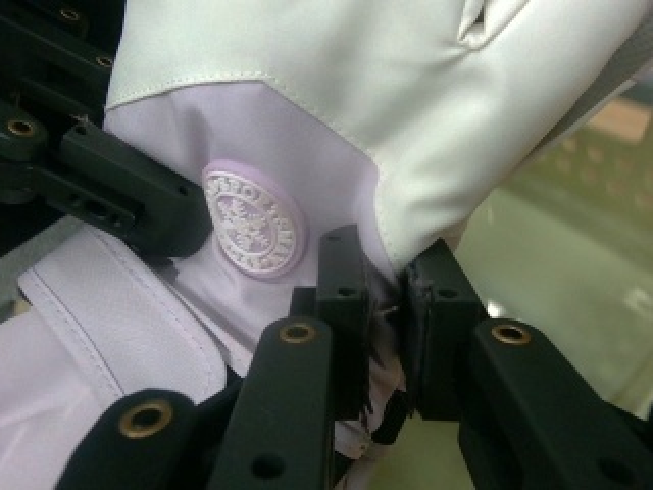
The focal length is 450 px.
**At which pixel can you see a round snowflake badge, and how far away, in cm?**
(254,221), 9.2 centimeters

